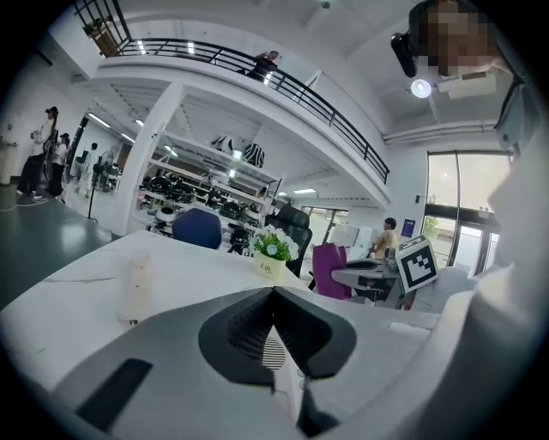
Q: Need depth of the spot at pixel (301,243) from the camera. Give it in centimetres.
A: 125.7 centimetres.
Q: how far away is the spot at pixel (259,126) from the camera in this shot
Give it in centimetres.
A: 232.0 centimetres.
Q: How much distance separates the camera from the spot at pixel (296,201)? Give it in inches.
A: 195.9 inches.
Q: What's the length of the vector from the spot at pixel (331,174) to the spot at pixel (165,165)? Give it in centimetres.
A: 329.7 centimetres.
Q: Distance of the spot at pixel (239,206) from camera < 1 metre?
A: No.
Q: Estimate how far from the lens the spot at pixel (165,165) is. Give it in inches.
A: 54.9 inches.
